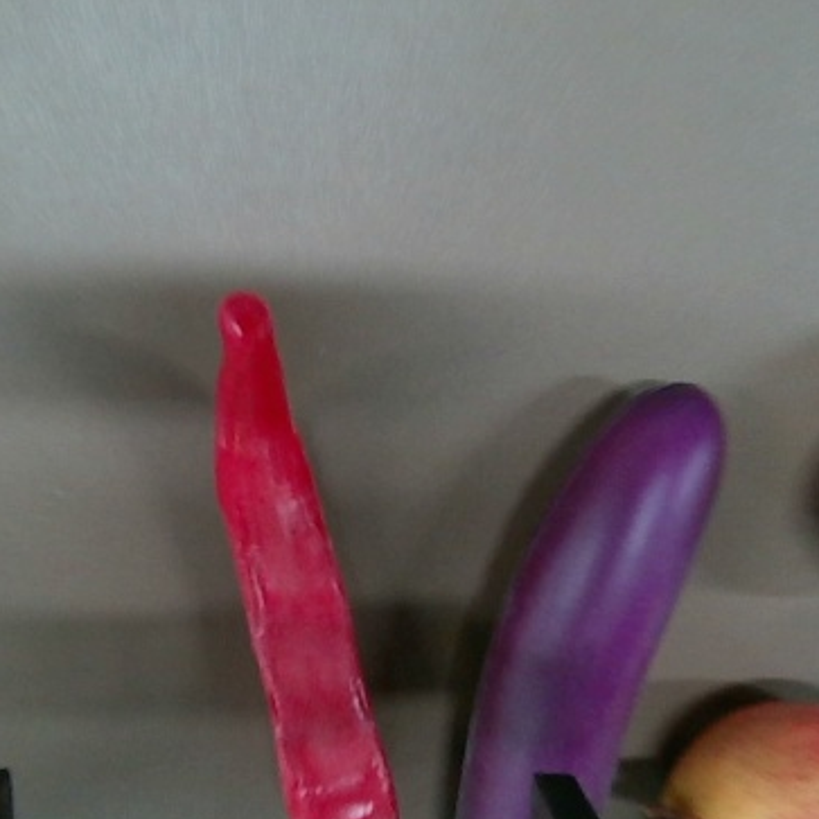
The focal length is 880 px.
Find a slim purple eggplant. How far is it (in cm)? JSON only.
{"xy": [601, 576], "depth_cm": 20.5}
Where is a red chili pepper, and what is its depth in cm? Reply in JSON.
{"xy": [335, 772], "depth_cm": 22.9}
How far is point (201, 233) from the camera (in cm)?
20.4
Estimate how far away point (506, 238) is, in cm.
21.4
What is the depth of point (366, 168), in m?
0.20
